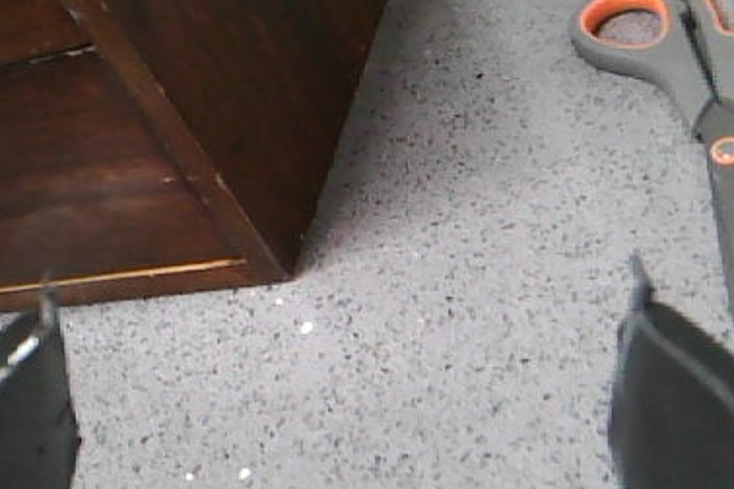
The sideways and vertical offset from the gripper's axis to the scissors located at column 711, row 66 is 130 mm right and 29 mm down.
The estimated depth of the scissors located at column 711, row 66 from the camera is 329 mm.
